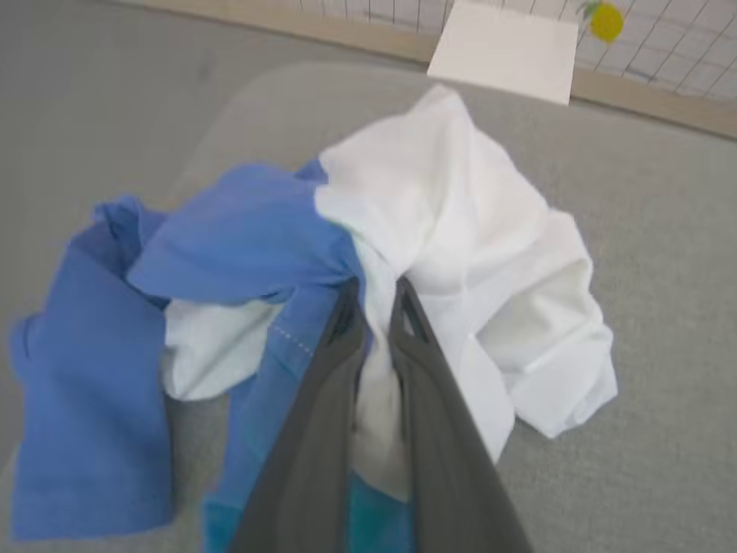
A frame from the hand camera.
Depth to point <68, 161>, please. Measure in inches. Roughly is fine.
The depth is 27 in.

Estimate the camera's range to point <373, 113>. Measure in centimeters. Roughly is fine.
Somewhere near 25 cm.

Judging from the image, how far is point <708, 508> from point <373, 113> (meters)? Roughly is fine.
It's about 0.27 m.

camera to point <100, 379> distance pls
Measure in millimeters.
Maybe 139 mm.

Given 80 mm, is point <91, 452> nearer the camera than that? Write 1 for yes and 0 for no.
0

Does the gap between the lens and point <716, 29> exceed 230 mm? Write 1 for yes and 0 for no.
1

